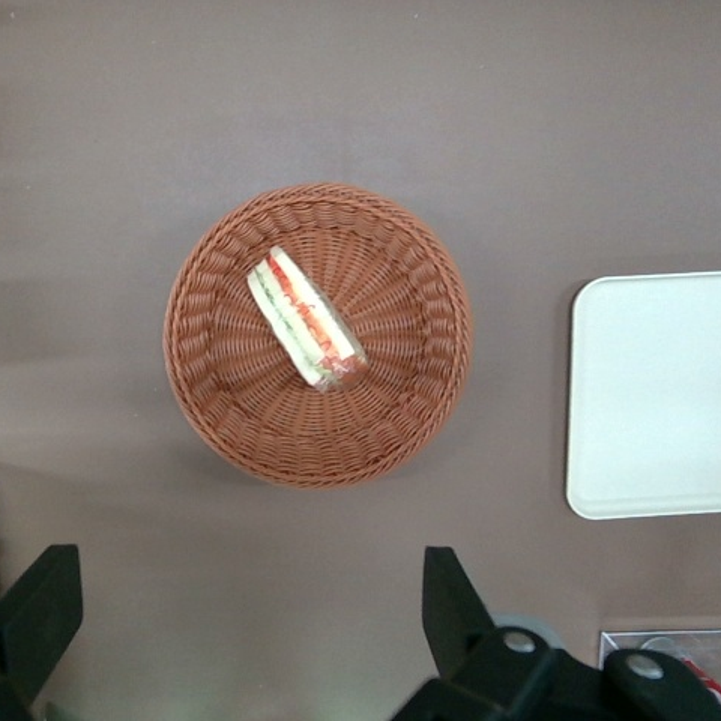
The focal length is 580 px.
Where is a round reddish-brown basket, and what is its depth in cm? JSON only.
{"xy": [221, 391], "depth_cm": 60.3}
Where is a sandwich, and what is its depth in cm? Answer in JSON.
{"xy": [304, 319], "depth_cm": 50.3}
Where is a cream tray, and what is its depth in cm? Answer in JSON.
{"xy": [672, 395], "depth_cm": 62.2}
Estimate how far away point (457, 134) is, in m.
0.57
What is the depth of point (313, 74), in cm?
56.4
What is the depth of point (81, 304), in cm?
60.0
